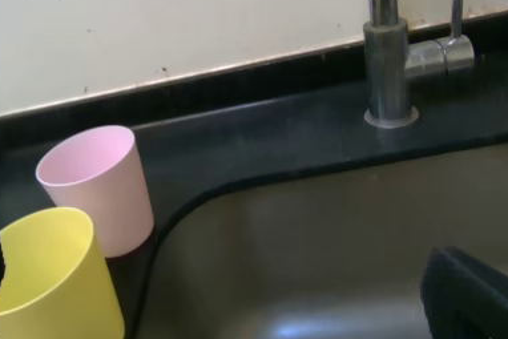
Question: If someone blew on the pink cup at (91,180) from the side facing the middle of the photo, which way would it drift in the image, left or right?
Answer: Left.

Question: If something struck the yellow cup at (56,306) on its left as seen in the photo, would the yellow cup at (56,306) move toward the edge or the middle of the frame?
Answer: The middle.

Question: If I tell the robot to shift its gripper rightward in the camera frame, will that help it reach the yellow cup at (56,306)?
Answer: No.

